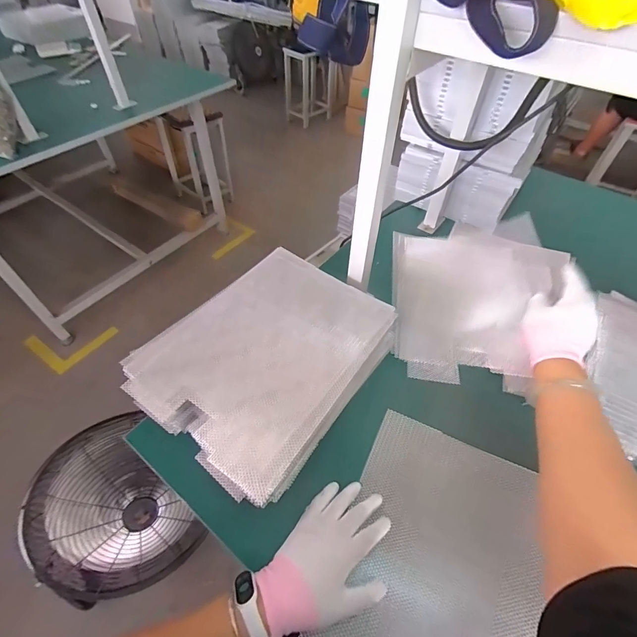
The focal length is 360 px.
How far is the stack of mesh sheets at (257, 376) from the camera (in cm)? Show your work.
Opposite edges: (389, 304), (217, 482)
True span ≈ 39.2 cm
Span in pixels = √((389 − 217)² + (482 − 304)²) = 248 px
Depth = focal length × true span ÷ span in pixels = 360 × 39.2 ÷ 248 = 56.9 cm
